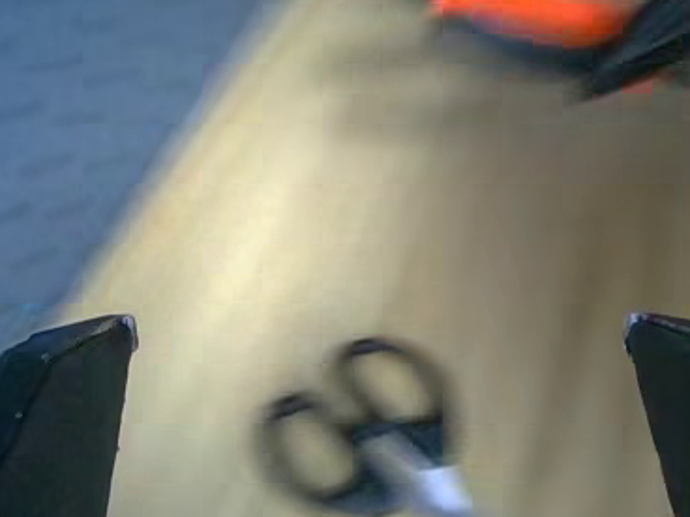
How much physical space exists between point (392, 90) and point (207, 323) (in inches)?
5.42

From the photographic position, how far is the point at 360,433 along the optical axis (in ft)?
0.811

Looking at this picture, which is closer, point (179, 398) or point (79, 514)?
point (79, 514)

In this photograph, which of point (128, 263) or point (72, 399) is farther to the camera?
point (128, 263)

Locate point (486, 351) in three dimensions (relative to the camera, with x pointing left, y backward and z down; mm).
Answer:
(-49, -261, 33)

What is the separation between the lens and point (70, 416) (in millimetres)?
80

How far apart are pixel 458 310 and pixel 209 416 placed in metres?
0.097

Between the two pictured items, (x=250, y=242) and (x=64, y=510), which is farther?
(x=250, y=242)

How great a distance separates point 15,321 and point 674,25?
0.244m

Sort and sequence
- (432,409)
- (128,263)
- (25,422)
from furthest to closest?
1. (128,263)
2. (432,409)
3. (25,422)

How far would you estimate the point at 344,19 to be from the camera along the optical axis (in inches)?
14.41

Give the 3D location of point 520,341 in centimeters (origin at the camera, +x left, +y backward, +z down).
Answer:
(-6.1, -26.1, 3.0)

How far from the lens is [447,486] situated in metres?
0.234

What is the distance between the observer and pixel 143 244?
298mm

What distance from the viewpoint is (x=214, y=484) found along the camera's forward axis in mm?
242

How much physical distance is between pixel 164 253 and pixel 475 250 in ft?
0.401

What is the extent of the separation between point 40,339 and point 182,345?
0.190 metres

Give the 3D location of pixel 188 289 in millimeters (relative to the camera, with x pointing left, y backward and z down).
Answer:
(61, -285, 12)

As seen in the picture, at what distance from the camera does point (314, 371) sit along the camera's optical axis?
0.262 m

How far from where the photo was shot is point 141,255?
29.5 centimetres

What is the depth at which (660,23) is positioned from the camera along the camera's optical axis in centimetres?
23.7

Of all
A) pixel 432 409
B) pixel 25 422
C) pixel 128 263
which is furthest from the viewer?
pixel 128 263

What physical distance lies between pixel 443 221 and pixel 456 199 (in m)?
0.012
